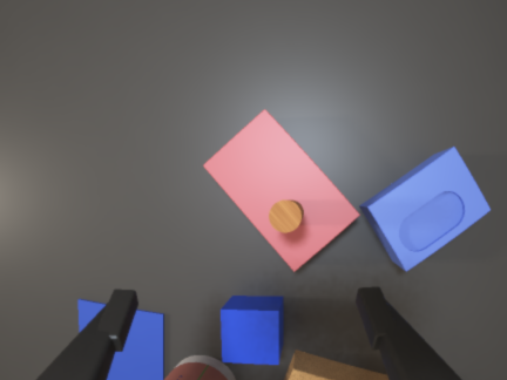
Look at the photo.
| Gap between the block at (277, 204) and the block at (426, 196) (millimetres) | 5 |
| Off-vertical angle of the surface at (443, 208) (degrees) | 90 |
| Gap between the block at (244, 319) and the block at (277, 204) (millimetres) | 27 |
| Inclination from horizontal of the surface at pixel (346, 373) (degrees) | 90 |
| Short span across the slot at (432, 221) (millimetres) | 24 |
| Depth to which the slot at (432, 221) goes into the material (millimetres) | 4 |
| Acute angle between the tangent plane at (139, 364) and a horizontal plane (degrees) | 0 |
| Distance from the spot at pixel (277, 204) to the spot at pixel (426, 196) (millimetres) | 103 |
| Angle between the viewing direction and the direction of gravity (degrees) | 9 |
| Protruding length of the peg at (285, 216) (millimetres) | 59 |
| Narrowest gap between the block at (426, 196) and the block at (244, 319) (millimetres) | 83 |
